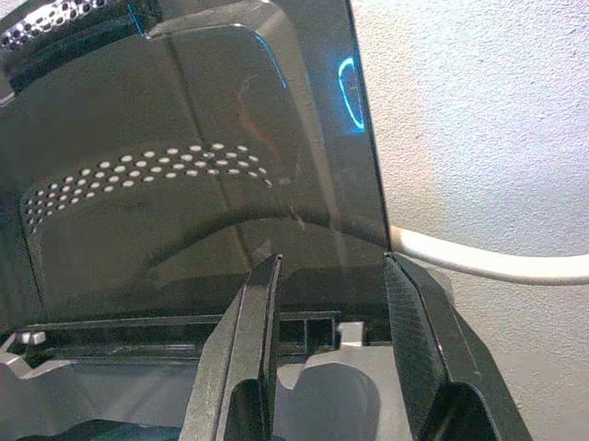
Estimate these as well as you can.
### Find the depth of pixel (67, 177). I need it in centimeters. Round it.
Estimated at 33 centimetres.

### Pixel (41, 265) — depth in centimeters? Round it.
Its depth is about 38 centimetres.

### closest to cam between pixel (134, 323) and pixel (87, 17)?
Pixel (87, 17) is the nearer one.

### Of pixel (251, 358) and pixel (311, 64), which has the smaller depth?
It looks like pixel (251, 358) is nearer.

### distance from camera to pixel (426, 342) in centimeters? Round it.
The depth is 8 centimetres.

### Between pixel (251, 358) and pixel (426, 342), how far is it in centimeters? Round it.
Close to 4 centimetres.

